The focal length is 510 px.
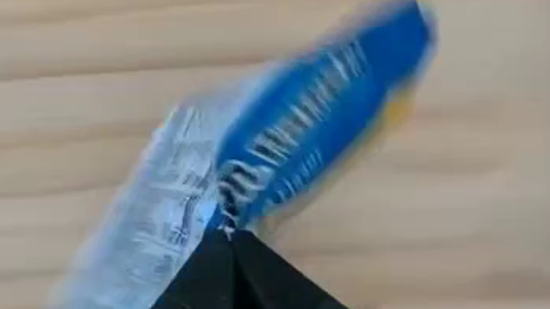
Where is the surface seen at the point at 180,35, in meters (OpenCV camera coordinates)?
(-0.043, -0.054, 0.229)

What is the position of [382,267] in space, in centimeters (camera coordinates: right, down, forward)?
(4.7, 5.1, 24.0)

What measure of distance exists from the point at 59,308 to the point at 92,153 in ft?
0.239

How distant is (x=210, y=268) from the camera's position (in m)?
0.084

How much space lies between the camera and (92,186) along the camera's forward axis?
223mm

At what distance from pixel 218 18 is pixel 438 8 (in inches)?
3.88

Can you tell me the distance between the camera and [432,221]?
9.55 inches

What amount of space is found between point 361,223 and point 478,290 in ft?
0.196

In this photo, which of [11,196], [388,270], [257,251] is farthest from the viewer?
[388,270]

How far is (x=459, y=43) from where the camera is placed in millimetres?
246

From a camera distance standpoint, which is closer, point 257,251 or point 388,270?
point 257,251

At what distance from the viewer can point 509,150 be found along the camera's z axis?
0.813 feet

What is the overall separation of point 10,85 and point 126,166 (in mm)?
66

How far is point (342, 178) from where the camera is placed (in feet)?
0.780

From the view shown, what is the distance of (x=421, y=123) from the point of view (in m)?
0.243

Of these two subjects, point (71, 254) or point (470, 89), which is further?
point (470, 89)

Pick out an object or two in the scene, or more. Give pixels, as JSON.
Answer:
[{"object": "blue-and-yellow noodle packet", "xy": [252, 175]}]

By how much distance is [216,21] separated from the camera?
0.232 metres
